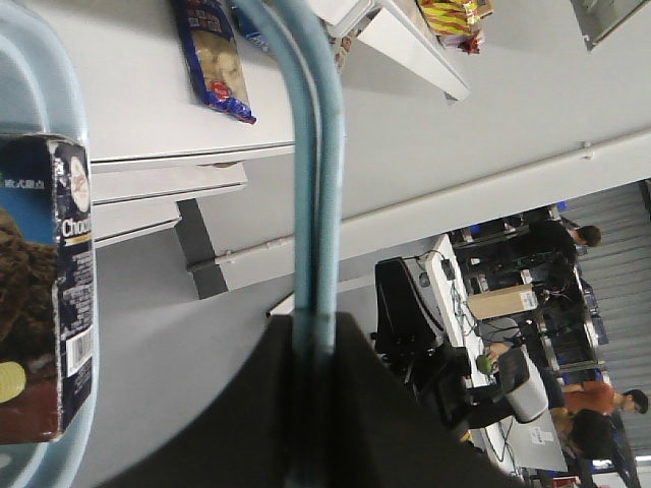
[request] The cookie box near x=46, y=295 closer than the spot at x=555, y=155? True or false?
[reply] true
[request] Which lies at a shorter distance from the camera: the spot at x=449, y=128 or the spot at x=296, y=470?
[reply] spot at x=296, y=470
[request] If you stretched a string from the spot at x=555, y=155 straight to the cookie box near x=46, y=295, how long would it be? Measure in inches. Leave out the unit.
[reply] 49.0
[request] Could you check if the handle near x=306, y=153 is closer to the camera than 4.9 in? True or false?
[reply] true
